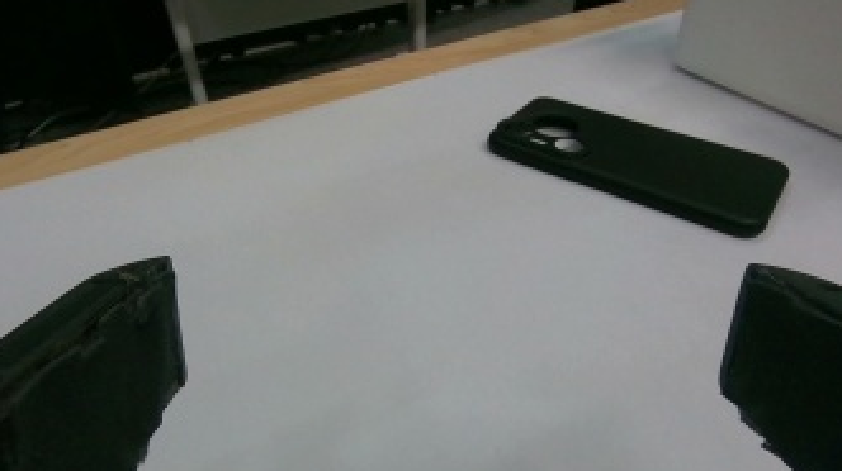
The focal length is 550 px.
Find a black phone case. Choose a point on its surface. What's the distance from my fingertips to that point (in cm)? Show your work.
Where the fingertips would meet: at (447, 298), depth ≈ 11.4 cm
Black phone case: at (640, 163), depth ≈ 32.3 cm
Ahead = object depth − fingertip depth = 32.3 − 11.4 = 20.9 cm
Right of the fingertips ≈ 13.1 cm
Down from the fingertips ≈ -6.5 cm
Distance = √(ahead² + right² + down²) = √(20.9² + 13.1² + (-6.5)²) = 25.5 cm
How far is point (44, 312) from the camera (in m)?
0.071
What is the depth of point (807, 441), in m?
0.076
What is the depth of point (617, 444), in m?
0.201
